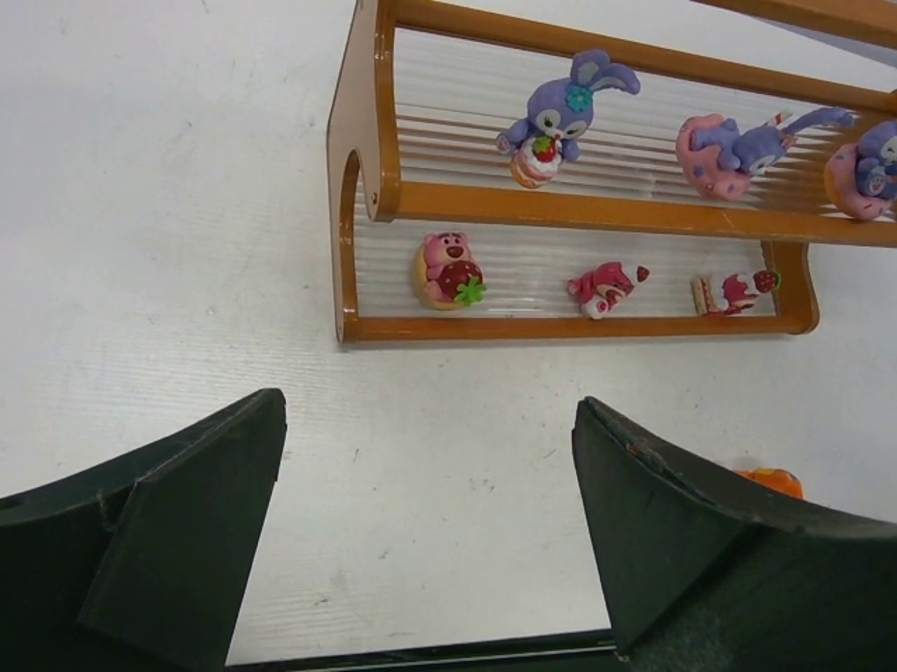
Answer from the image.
1. If the pink toy at pixel (606, 286) were moved to exactly where the purple long-eared toy at pixel (558, 108) is, would it look bigger in the photo?
yes
2. Does the pink toy at pixel (606, 286) fail to be nearer the lens than the purple long-eared toy at pixel (558, 108)?
yes
3. In an upside-down mirrored copy of this picture, flipped only top to bottom, which half holds the pink toy at pixel (606, 286): left or right?
right
4. Gust hitting the pink toy at pixel (606, 286) on its outward-facing side: would it move right or left in the photo?
left
